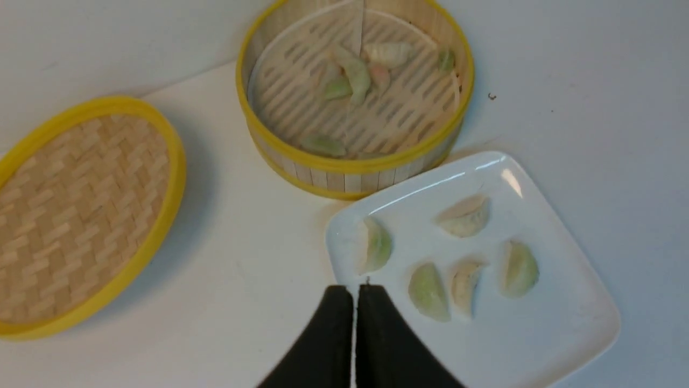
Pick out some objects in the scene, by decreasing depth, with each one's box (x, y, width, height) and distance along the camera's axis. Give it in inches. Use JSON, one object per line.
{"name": "white dumpling", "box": [363, 42, 51, 27], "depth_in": 22.1}
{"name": "bamboo steamer basket", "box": [236, 0, 238, 200], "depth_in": 21.0}
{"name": "woven bamboo steamer lid", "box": [0, 96, 185, 244], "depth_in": 20.4}
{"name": "white dumpling", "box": [436, 194, 54, 44], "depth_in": 19.9}
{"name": "white dumpling", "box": [360, 216, 32, 58], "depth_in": 19.0}
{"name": "white dumpling", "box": [501, 240, 38, 59], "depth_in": 18.9}
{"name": "white dumpling", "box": [452, 257, 34, 63], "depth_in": 18.6}
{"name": "white dumpling", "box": [408, 263, 42, 59], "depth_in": 18.5}
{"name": "white rectangular plate", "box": [326, 151, 295, 237], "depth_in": 18.4}

